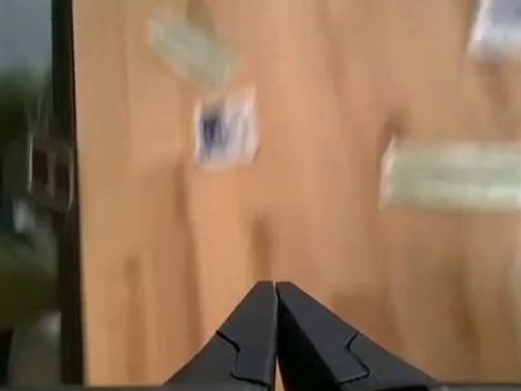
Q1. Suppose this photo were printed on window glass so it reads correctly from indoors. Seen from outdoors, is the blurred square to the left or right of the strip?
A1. right

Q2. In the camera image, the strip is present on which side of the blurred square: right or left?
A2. right

